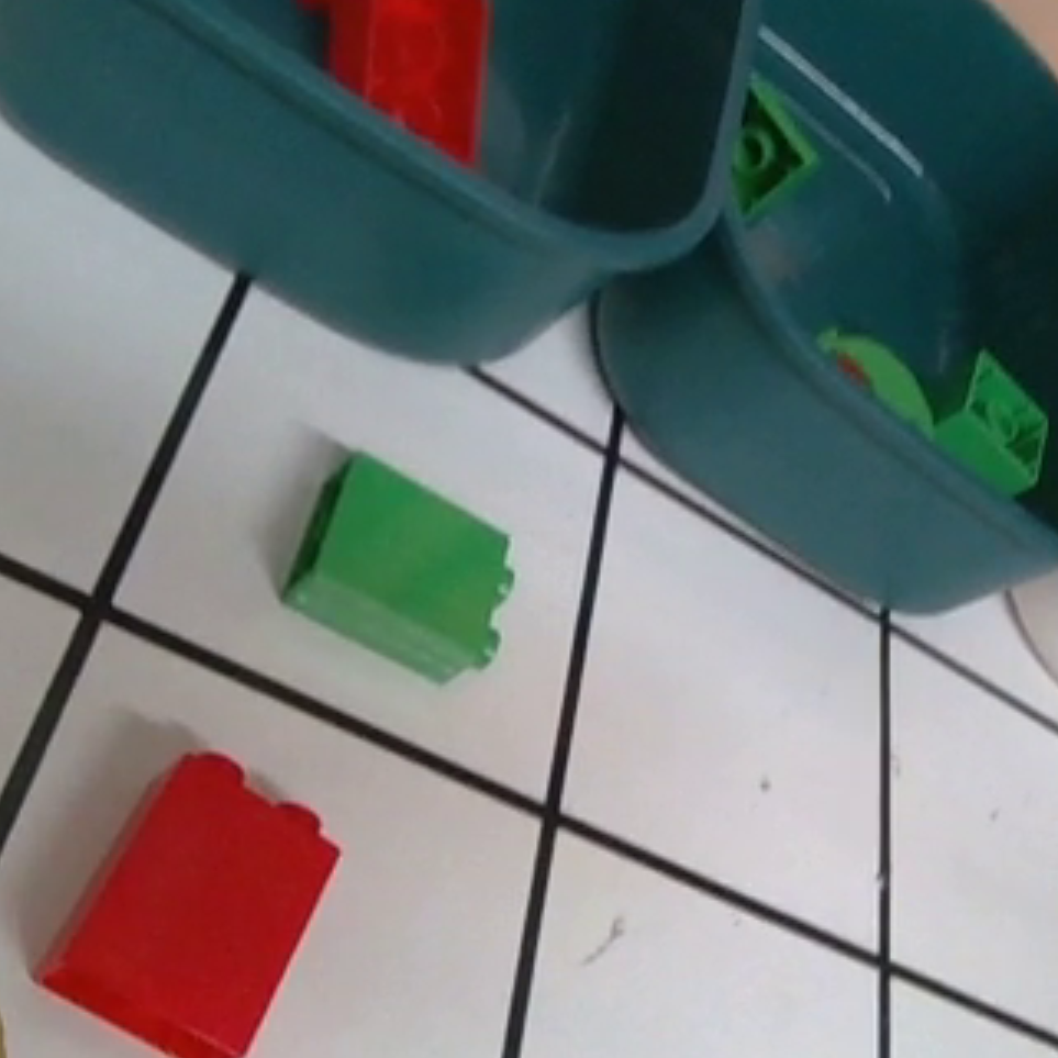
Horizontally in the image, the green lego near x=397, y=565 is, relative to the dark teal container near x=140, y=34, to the right.
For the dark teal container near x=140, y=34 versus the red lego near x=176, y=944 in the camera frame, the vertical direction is up.
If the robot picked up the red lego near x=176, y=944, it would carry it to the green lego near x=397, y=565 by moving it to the right in the frame.
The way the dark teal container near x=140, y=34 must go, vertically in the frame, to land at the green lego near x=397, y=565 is down.
